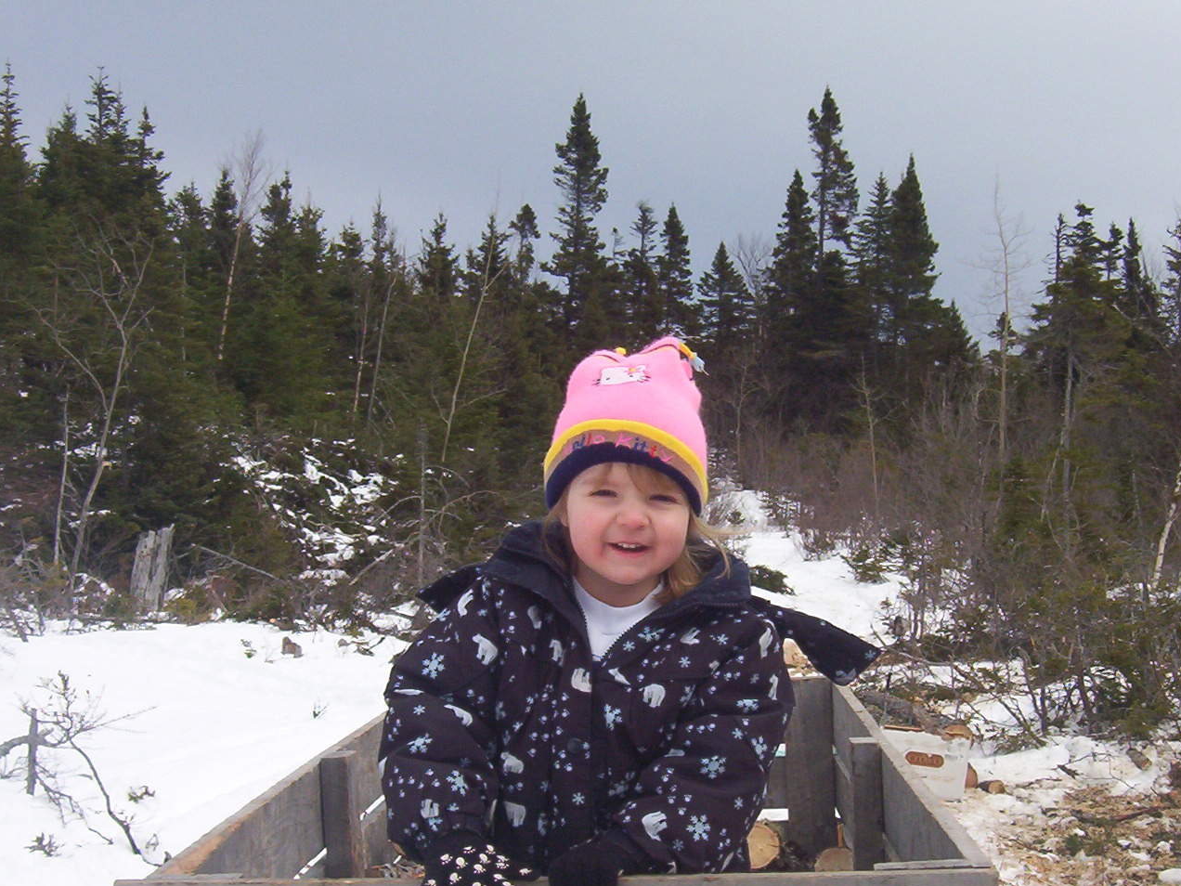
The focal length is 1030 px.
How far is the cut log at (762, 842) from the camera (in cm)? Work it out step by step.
Endpoints: (758, 820), (758, 870)
Physical span ≈ 16.4 cm
Apparent span = 870 - 820 = 50 px
Distance from the camera = focal length * physical span / apparent span = 1030 * 16.4 / 50 = 337.8 cm
